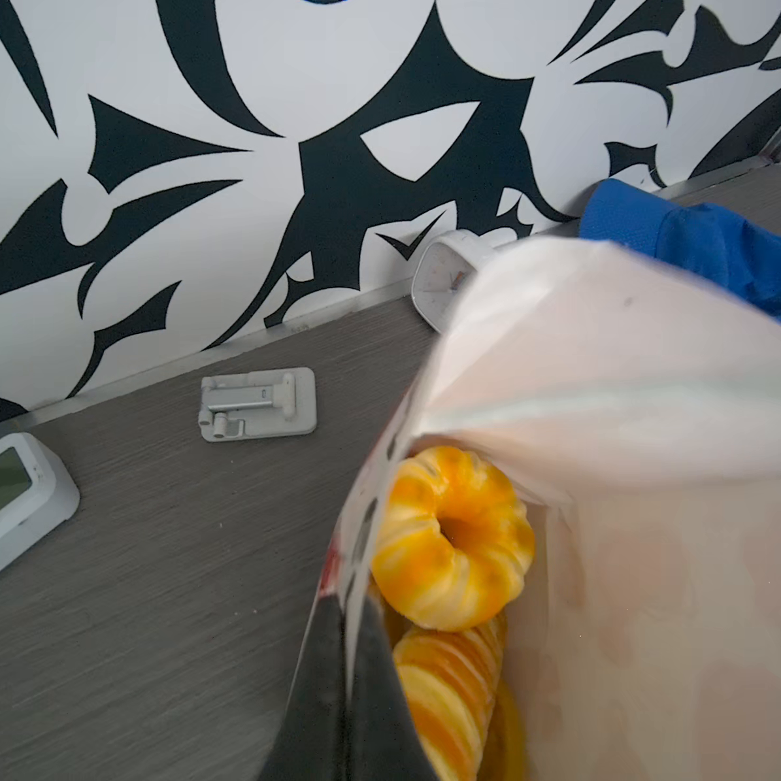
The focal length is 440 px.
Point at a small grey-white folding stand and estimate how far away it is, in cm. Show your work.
Position in the image: (263, 403)
Opposite edges: (199, 410), (315, 399)
Size in pixels = √((315 - 199)² + (410 - 399)²) = 117 px
Physical size ≈ 10.8 cm
Distance from the camera = focal length × physical size / size in pixels = 440 × 10.8 / 117 = 40.6 cm
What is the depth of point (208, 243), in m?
0.40
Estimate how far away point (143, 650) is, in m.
0.34
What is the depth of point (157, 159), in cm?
32.9
